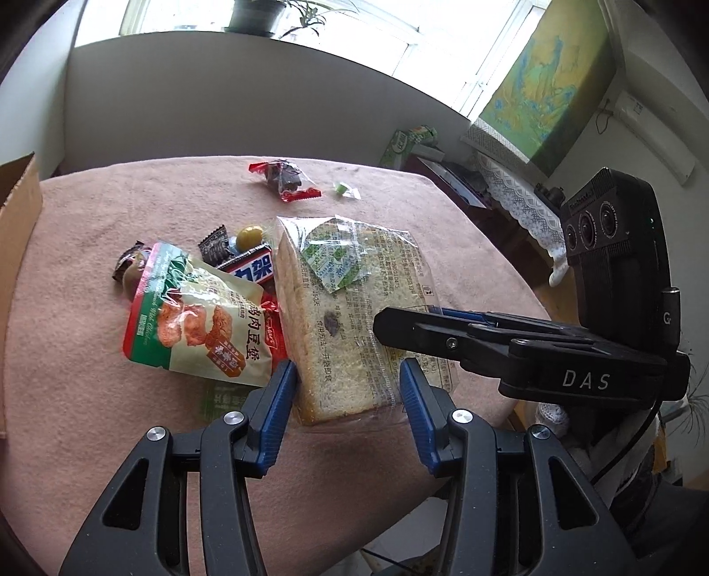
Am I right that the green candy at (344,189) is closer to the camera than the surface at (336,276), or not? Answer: No
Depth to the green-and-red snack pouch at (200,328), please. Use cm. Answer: 11.7
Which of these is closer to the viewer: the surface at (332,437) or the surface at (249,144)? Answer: surface at (332,437)
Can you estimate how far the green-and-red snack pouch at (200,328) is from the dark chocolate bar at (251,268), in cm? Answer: 6.6
